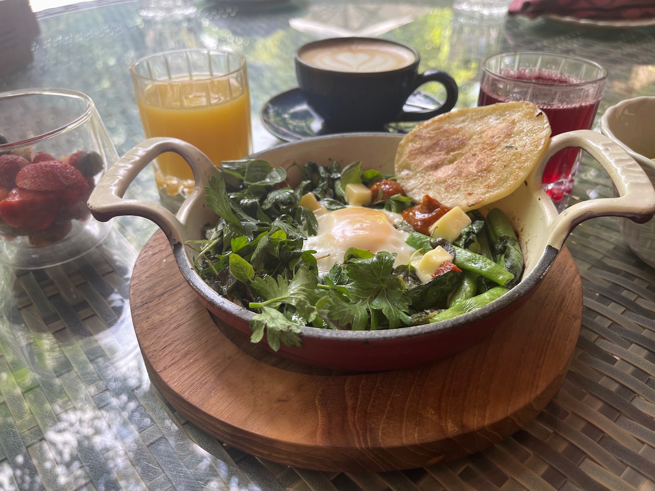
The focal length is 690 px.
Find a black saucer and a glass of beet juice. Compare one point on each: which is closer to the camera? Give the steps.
Black saucer: at (311, 124), depth ≈ 54.6 cm
Glass of beet juice: at (552, 97), depth ≈ 44.9 cm
Comparison: 44.9 < 54.6
Closer to the camera: glass of beet juice
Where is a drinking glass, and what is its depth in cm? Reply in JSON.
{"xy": [192, 111], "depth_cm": 46.7}
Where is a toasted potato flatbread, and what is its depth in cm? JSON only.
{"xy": [473, 153], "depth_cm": 42.2}
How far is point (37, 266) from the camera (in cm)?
42.2
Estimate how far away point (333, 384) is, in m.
0.334
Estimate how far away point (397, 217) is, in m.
0.424
